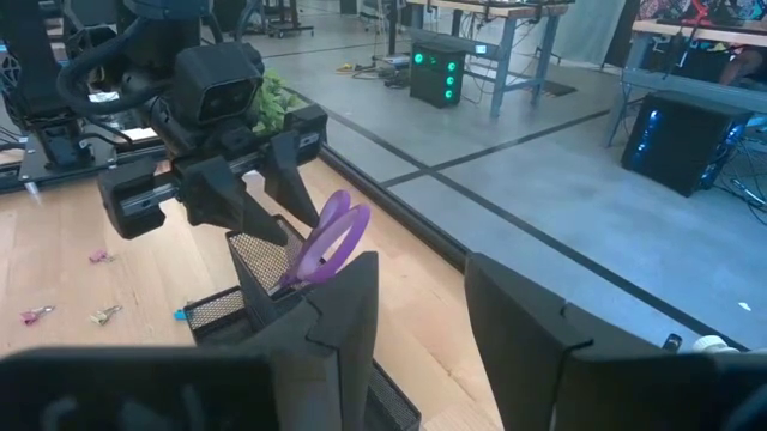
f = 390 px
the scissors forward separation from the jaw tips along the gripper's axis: 16.0 cm
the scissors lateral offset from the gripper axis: Left: 4.0 cm
